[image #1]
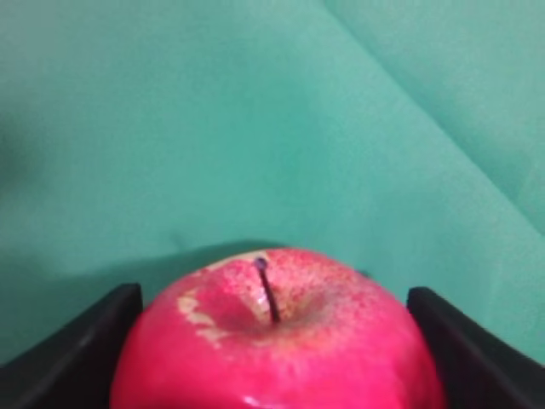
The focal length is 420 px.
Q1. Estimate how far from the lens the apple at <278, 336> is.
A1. 3.3 inches

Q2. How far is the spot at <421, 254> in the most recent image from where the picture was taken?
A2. 5.2 inches

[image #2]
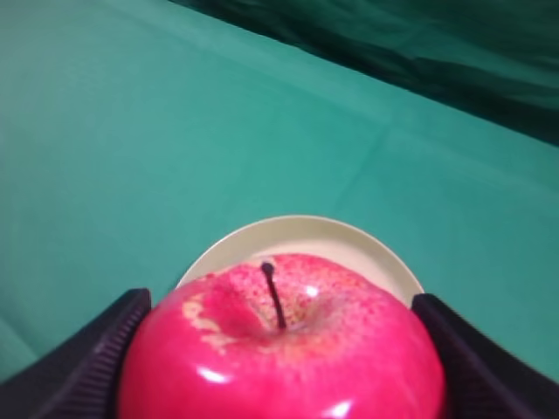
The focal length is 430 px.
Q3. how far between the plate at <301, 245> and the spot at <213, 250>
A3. 2.5 inches

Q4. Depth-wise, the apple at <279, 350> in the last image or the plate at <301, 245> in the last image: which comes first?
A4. The apple

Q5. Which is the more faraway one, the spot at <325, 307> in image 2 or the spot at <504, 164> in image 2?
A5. The spot at <504, 164> in image 2

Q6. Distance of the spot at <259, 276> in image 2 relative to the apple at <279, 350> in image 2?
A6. 1.2 inches

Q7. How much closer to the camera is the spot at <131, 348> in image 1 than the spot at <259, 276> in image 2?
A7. 1.0 inches

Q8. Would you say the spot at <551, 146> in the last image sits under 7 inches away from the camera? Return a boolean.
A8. False

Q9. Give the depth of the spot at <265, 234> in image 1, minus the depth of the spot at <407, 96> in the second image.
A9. -9.5 inches

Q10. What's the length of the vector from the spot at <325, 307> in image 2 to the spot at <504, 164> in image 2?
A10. 11.2 inches

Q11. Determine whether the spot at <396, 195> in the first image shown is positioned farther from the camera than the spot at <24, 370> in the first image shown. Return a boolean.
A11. True

